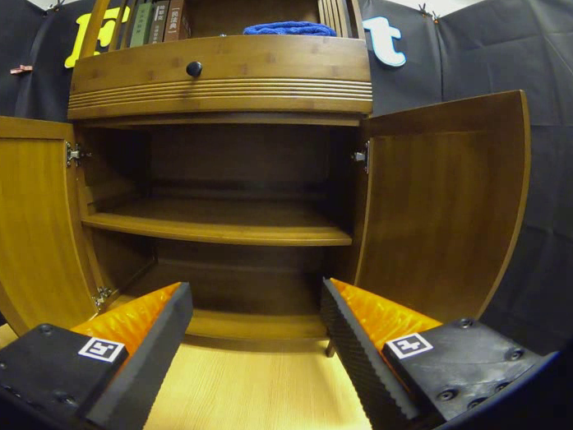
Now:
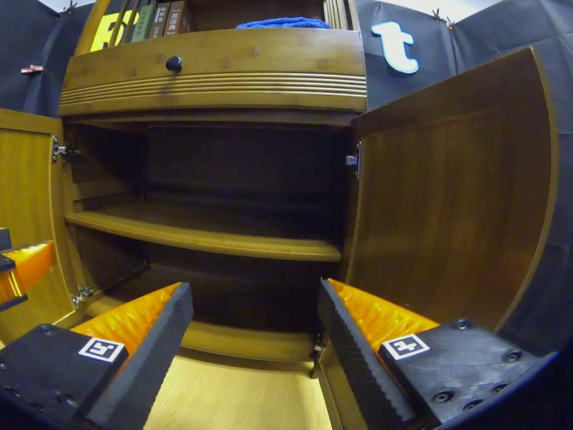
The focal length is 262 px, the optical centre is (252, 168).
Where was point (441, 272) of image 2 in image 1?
[444, 249]
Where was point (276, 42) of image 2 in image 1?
[291, 49]
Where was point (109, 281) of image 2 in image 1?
[124, 280]
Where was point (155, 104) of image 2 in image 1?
[176, 108]
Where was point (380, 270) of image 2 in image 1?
[391, 251]
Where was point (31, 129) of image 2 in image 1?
[44, 136]
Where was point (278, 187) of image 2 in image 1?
[279, 178]
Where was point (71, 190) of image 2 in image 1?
[85, 193]
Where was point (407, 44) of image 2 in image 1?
[395, 38]
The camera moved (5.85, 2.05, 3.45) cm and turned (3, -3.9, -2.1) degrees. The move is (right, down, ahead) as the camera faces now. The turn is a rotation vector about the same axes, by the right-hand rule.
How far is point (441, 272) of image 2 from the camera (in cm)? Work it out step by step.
Match in image 1: (444, 249)
Lens distortion: too large to triangulate
Depth by eye ≈ 14.4 cm
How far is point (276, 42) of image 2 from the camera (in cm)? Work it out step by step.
Match in image 1: (291, 49)
Lens distortion: too large to triangulate
Depth by eye ≈ 35.2 cm
